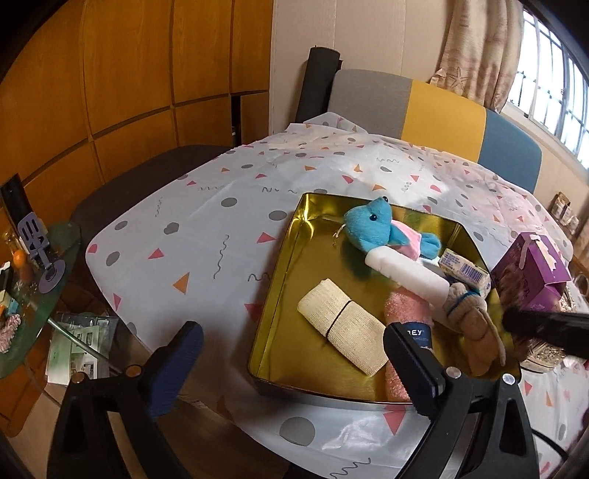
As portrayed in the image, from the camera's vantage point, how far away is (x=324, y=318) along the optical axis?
0.692 feet

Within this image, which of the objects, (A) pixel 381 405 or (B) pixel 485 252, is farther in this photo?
(B) pixel 485 252

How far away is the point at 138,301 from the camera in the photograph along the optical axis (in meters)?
0.243

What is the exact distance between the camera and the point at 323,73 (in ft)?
2.914

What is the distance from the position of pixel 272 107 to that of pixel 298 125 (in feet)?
2.061

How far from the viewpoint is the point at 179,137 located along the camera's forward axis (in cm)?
81.8

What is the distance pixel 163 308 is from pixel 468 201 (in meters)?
0.815

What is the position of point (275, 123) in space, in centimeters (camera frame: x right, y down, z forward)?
(-11.8, -93.0, 137.3)

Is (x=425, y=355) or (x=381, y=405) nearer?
(x=425, y=355)

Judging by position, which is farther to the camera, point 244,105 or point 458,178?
point 244,105

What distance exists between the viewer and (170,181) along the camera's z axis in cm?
49.4

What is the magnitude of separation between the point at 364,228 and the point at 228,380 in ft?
0.758

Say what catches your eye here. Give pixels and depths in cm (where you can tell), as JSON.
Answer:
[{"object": "beige bandage", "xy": [342, 324], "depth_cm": 20.3}, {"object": "blue plush toy", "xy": [371, 228], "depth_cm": 27.0}, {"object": "gold tin", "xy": [291, 265]}, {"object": "white roll", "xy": [409, 276], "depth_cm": 20.6}]

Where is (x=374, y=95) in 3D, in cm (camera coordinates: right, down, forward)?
(38.1, -75.3, 80.1)

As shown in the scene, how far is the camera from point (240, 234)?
33.9cm

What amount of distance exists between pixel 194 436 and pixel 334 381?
2.192ft

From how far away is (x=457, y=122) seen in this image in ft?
2.184

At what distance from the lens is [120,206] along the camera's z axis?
413mm
